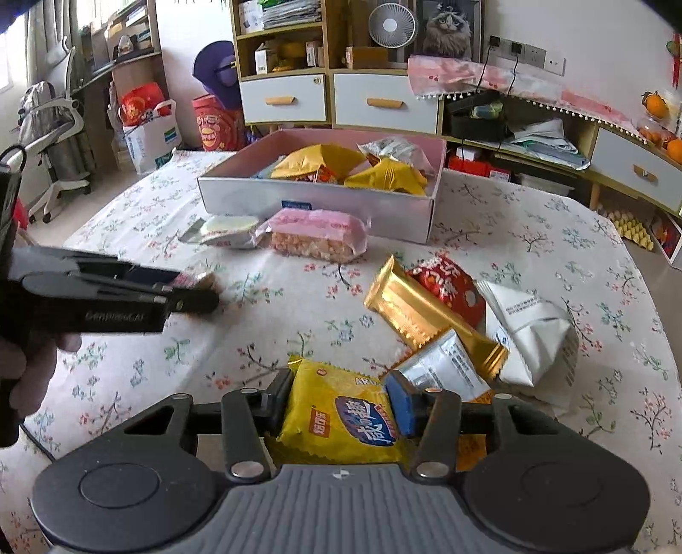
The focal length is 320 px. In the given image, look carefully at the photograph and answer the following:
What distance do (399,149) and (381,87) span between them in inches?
29.07

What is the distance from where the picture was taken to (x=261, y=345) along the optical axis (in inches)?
7.87

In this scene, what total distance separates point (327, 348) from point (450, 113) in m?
0.97

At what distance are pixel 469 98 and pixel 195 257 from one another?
36.78 inches

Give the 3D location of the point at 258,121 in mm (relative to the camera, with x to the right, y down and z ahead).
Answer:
(-329, -711, 1075)

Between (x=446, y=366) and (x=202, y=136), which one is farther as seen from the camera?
(x=202, y=136)

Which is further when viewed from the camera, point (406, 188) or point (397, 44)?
point (397, 44)

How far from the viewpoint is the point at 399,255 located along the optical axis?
10.28 inches

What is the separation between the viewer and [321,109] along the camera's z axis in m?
0.98

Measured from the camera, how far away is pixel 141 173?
56.02 inches

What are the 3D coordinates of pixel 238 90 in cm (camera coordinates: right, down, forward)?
(-43.7, -88.5, 105.9)

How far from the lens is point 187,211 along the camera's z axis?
35.3 cm

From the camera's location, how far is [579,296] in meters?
0.22

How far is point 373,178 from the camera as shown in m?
0.26

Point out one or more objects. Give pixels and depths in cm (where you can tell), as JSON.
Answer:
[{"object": "glossy yellow biscuit packet", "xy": [341, 420], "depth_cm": 10.0}, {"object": "bright window", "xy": [3, 66]}, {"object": "crinkled gold foil snack packet", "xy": [420, 315], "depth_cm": 18.3}]

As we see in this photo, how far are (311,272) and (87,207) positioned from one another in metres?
1.75

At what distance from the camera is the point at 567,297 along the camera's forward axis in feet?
0.73

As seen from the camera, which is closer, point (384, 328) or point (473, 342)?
point (473, 342)
